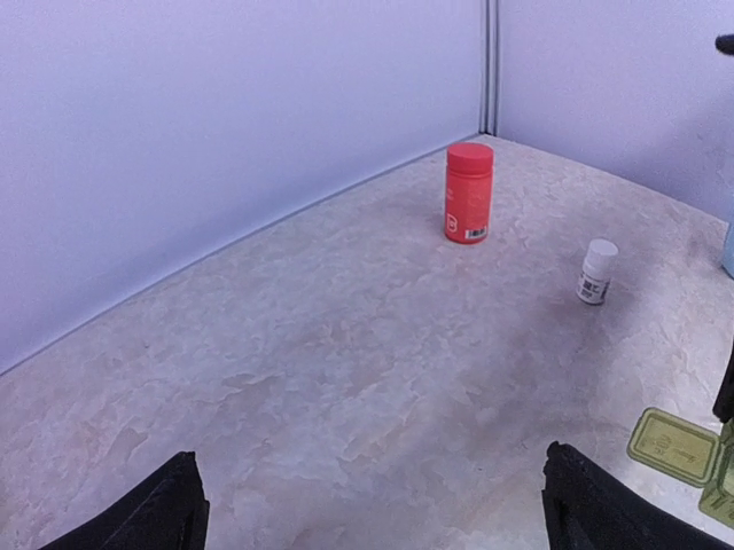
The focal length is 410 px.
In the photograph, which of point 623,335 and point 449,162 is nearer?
point 623,335

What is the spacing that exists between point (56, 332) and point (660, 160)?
973 millimetres

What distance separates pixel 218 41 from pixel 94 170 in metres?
0.205

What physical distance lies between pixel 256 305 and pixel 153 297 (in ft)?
0.447

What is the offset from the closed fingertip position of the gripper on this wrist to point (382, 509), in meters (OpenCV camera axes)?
(0.008, 0.099, 0.136)

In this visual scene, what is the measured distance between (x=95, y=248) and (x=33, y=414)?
0.669 ft

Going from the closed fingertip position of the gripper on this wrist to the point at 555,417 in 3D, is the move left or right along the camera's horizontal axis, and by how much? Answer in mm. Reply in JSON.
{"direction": "right", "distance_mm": 140}

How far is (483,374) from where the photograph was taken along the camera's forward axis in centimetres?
31.2

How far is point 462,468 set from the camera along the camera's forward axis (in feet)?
0.814

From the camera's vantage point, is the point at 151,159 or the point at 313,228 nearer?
the point at 151,159

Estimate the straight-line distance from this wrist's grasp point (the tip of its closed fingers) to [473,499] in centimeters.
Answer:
17.7

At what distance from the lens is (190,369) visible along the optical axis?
13.16 inches

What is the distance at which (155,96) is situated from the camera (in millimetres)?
380

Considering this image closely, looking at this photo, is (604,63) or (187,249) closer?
(187,249)

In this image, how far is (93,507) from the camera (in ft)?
0.728

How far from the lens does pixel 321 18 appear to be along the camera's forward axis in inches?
18.66

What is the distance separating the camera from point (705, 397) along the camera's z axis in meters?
0.253

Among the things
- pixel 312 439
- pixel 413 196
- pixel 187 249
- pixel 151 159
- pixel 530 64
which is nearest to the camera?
pixel 312 439

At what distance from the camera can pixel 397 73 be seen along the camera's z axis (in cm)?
60.7

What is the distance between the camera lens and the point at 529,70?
0.707 m

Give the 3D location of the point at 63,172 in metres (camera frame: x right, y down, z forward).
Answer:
(-0.327, -0.111, 0.340)

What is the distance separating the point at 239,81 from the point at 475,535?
20.21 inches

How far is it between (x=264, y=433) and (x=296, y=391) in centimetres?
4.5

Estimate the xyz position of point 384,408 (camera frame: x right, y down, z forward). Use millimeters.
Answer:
(12, 100, 294)

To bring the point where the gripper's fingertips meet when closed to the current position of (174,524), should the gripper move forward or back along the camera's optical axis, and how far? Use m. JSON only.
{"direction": "back", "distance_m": 0.017}

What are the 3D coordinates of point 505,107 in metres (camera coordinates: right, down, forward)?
(0.297, -0.366, 0.795)

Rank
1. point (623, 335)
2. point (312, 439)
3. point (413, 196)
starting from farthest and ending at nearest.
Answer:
point (413, 196) → point (623, 335) → point (312, 439)
